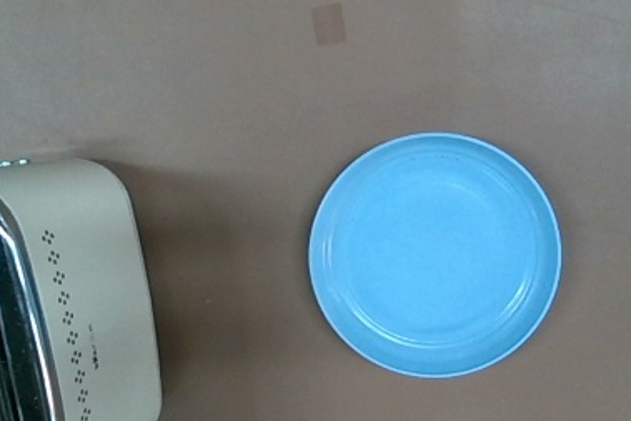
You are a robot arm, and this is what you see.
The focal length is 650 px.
width of the blue plate @ <435, 250> (centimeters) = 20.0
lens-to-toaster @ <5, 265> distance (centimeters) = 36.8
